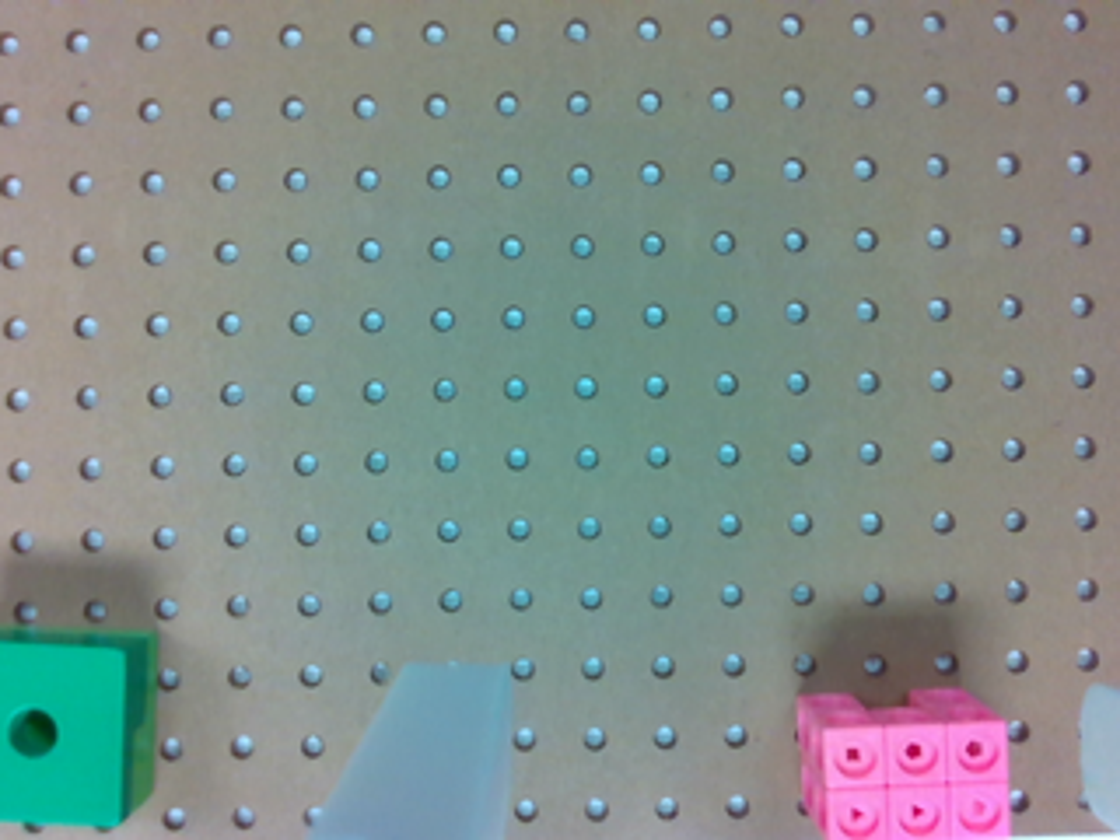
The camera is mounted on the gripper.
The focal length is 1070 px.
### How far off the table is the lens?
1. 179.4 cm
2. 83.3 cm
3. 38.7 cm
3

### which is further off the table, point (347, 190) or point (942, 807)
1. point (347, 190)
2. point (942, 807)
2

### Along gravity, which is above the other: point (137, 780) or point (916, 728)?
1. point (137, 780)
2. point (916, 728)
2

